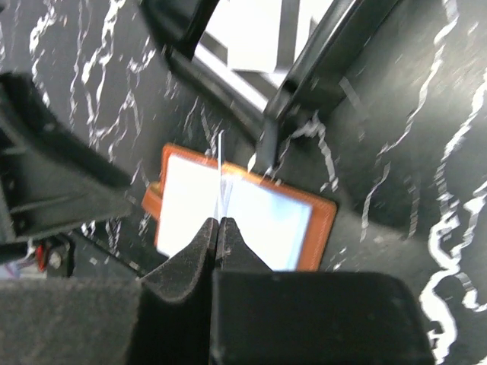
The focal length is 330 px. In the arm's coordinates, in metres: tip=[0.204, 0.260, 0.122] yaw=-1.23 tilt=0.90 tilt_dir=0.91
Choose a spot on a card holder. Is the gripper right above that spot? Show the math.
Card holder: pixel (324, 208)
Where the gripper would land: (303, 192)
Gap right in the picture ~ 0.016 m
Gap up in the picture ~ -0.009 m
Picture right, in the arm's axes = (cos(yaw), sin(yaw)) = (cos(-1.23), sin(-1.23)) = (0.334, -0.942)
Picture up, in the arm's axes = (-sin(yaw), cos(yaw)) = (0.942, 0.334)
Move = gap right * picture right + gap up * picture up = 0.016 * (0.334, -0.942) + (-0.009) * (0.942, 0.334) = (-0.003, -0.018) m
New position = tip + move = (0.204, 0.260) + (-0.003, -0.018) = (0.201, 0.242) m
Length of the move = sqrt((-0.003)**2 + (-0.018)**2) = 0.018 m
Lined up (within 0.02 m)? 0.018 < 0.02, so yes
